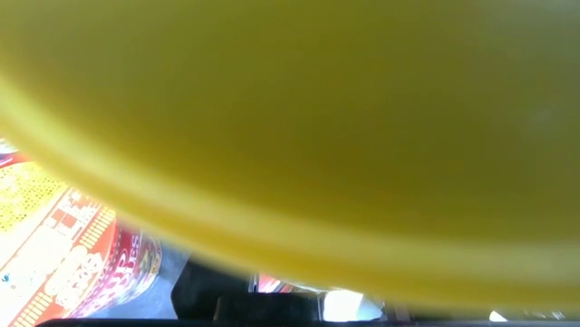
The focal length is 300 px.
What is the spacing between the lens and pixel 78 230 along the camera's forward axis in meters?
0.14

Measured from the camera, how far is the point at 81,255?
13.6 cm

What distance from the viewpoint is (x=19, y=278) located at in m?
0.13

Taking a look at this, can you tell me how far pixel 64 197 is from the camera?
147mm

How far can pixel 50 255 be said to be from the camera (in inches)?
5.36

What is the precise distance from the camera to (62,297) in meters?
0.13

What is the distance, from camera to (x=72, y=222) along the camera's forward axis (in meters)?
0.14

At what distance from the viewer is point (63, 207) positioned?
0.14m
